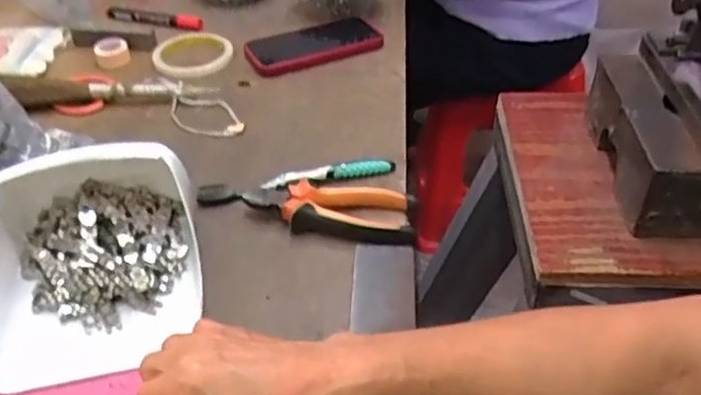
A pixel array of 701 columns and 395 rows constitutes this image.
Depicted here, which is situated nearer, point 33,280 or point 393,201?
point 33,280

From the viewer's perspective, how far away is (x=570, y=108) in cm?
74.8

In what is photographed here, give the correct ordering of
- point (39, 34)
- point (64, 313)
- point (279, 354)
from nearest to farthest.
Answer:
point (279, 354) < point (64, 313) < point (39, 34)

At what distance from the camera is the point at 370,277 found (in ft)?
1.662

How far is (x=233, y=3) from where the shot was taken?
90.6cm

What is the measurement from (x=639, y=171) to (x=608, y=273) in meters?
0.098

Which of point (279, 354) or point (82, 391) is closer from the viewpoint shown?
point (279, 354)

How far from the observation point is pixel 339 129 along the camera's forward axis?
2.270 ft

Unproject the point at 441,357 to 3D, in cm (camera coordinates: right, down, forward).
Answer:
(5.3, 9.2, 36.4)

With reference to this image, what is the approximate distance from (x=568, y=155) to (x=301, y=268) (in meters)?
0.332

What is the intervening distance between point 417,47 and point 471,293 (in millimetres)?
478

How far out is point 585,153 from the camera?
2.245ft

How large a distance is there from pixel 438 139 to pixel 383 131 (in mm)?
850

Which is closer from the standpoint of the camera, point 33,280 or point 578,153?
point 33,280

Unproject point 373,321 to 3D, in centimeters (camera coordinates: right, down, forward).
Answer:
(1.8, 9.4, 47.8)

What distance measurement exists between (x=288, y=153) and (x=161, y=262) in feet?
0.676

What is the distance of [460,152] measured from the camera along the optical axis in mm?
1493

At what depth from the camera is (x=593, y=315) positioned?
0.386 meters

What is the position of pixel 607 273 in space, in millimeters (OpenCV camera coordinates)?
(230, 68, 560)

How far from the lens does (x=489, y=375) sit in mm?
360

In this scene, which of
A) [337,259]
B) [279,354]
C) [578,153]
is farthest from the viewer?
[578,153]

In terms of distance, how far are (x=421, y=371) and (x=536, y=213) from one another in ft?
0.997

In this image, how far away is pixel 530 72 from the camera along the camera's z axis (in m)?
1.197
